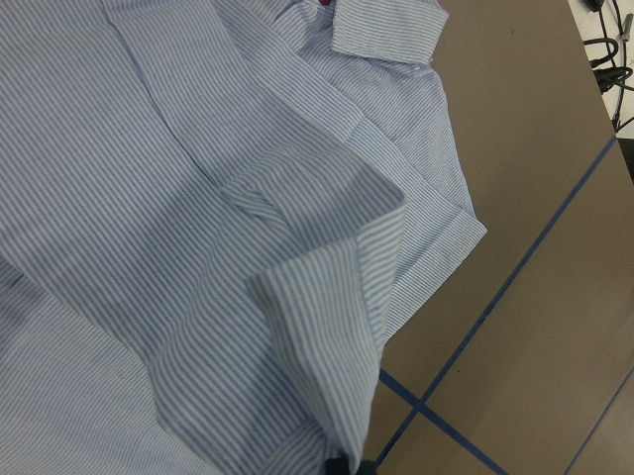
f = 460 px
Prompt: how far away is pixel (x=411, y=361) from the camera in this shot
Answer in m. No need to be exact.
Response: 0.47 m.

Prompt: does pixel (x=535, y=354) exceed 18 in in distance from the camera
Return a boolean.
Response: True

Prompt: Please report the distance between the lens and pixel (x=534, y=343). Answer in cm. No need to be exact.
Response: 58 cm.

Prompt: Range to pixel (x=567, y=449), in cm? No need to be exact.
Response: 70 cm.

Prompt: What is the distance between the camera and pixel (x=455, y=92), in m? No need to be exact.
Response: 0.41 m.

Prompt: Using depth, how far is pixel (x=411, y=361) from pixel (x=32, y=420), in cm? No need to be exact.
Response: 33 cm.

